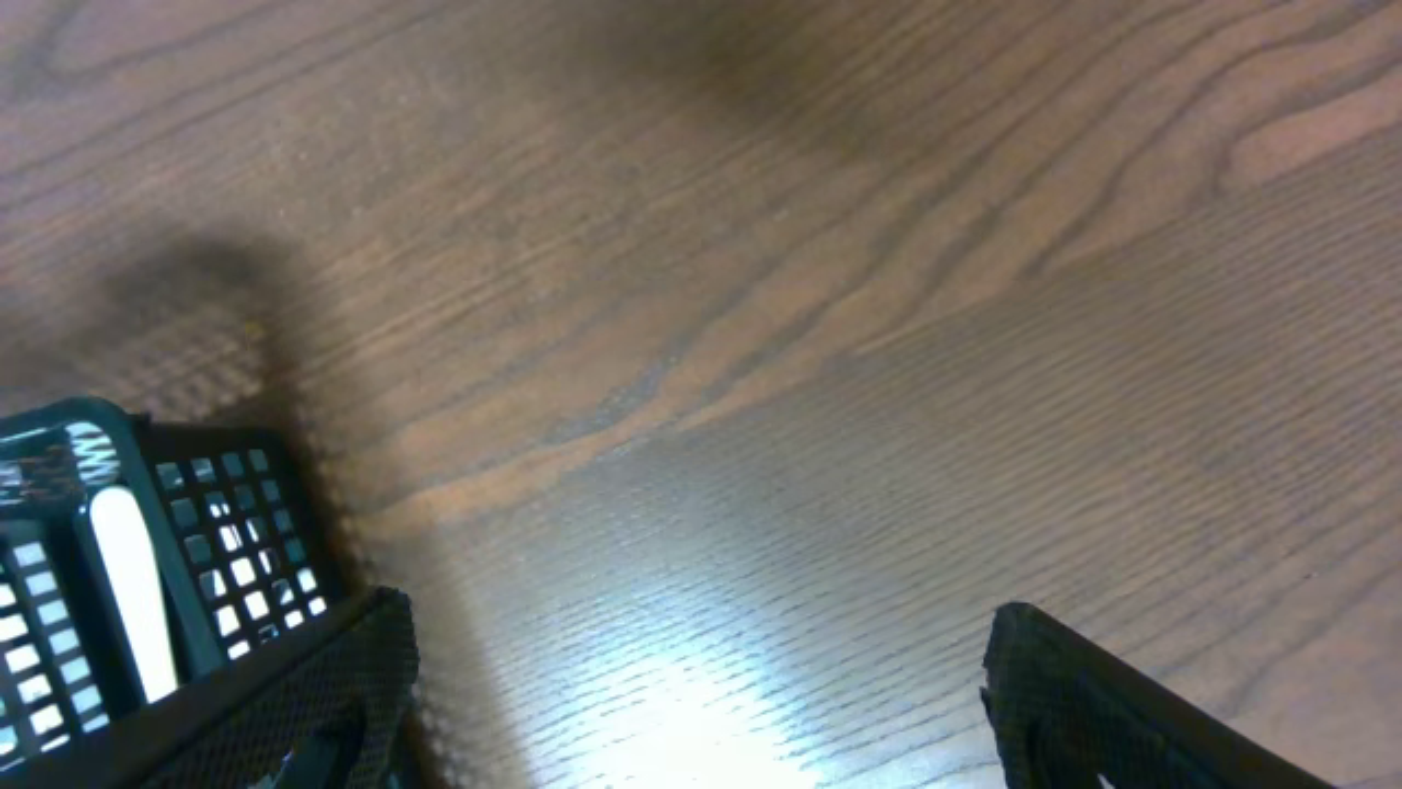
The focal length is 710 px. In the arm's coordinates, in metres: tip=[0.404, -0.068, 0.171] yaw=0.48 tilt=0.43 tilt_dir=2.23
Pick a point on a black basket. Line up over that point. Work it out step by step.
Black basket: pixel (246, 566)
Spot straight below the gripper: (735, 478)
Gap right in the picture ≈ -0.164 m
Gap up in the picture ≈ -0.026 m
Picture right, in the arm's axes = (cos(yaw), sin(yaw)) = (cos(0.48), sin(0.48)) = (0.887, 0.462)
Picture up, in the arm's axes = (-sin(yaw), cos(yaw)) = (-0.462, 0.887)
Move = gap right · picture right + gap up · picture up = -0.164 · (0.887, 0.462) + (-0.026) · (-0.462, 0.887) = (-0.133, -0.099) m
Goal = tip + move = (0.404, -0.068) + (-0.133, -0.099) = (0.271, -0.167) m
Length of the move = √((-0.133)² + (-0.099)²) = 0.166 m
Lined up before the move (within 0.02 m)? 0.166 ≥ 0.02, so no
